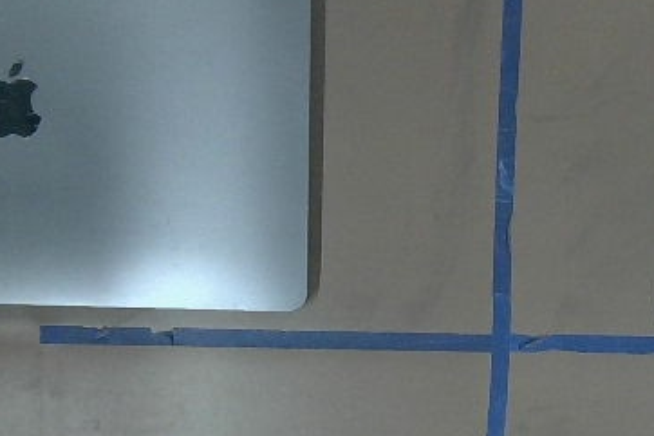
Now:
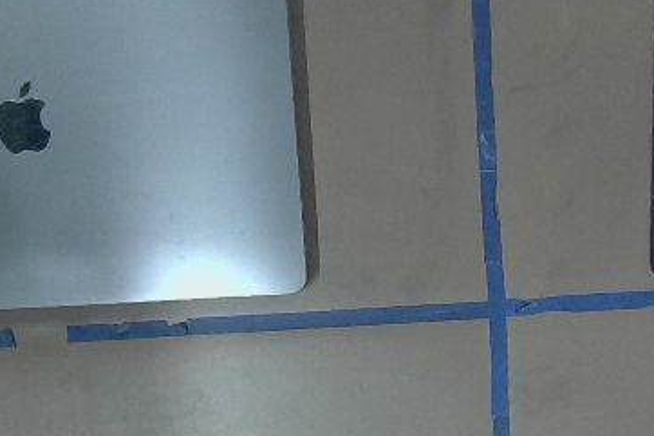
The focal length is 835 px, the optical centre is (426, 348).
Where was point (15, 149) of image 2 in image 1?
[0, 132]
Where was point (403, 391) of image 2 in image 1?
[396, 420]
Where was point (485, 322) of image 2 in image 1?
[487, 356]
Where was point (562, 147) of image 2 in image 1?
[581, 183]
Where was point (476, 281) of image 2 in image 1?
[482, 312]
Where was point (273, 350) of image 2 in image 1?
[263, 367]
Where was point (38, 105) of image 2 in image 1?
[29, 87]
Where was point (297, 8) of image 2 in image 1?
[319, 12]
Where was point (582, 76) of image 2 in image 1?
[608, 113]
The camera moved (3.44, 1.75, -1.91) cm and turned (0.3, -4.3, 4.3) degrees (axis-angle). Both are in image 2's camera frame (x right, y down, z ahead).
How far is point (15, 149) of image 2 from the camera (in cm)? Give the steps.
In image 1: (0, 132)
Lens distortion: small
Corrected for the turn = (0, 132) rotated by (-0.3, 4.3, -4.3) degrees = (63, 173)
Disparity in x = 63 − 15 = 48 px
Pixels from centre = 63 − 426 = -363 px
Depth = (focal length × move right − pixels from centre × move ahead) / disparity = (835 × 3.44 − (-363) × (-1.91)) / 48 = (2872.4 − 693.33) / 48 = 2179.07 / 48 = 45.4 cm
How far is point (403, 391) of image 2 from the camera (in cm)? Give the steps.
In image 1: (396, 420)
Lens distortion: small
Corrected for the turn = (396, 420) rotated by (-0.3, 4.3, -4.3) degrees = (464, 424)
Disparity in x = 464 − 403 = 61 px
Pixels from centre = 464 − 426 = 38 px
Depth = (focal length × move right − pixels from centre × move ahead) / disparity = (835 × 3.44 − 38 × (-1.91)) / 61 = (2872.4 − (-72.58)) / 61 = 2944.98 / 61 = 48.3 cm
